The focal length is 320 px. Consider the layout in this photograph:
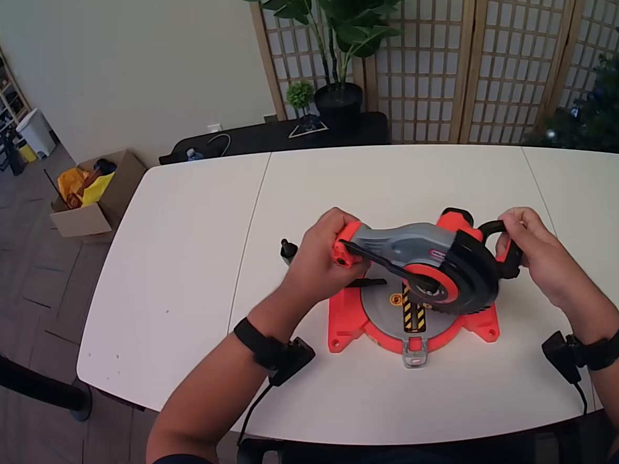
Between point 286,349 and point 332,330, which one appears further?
point 332,330

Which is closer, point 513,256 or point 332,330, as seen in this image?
point 513,256

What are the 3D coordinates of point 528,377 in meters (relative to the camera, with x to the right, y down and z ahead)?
(0.307, 0.219, 0.353)

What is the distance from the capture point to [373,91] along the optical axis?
119.4 centimetres

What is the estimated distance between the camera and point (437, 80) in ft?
3.624

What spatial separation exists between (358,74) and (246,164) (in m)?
0.696

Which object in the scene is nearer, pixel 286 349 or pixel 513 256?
pixel 513 256

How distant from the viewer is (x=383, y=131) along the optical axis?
4.119ft

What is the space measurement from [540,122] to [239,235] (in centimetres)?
133.6

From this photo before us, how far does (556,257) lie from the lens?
0.820ft

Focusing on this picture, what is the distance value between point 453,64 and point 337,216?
3.377 ft

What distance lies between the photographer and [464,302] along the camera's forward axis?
30.1 centimetres

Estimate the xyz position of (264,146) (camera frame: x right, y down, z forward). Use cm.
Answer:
(-18.4, -33.3, 123.1)

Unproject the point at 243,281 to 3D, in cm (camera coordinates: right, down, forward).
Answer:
(-11.9, 8.7, 56.6)

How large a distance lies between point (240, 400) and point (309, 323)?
0.182 m

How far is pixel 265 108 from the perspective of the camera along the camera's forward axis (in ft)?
4.849

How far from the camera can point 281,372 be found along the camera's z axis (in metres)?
0.387

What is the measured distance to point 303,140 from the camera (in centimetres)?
119.4

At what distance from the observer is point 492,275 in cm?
26.9

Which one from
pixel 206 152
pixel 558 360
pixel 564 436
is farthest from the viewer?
pixel 206 152

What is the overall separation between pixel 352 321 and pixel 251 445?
29.1 centimetres

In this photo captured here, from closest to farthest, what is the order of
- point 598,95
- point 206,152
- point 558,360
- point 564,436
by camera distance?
point 558,360
point 564,436
point 598,95
point 206,152

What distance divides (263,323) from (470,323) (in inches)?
11.37
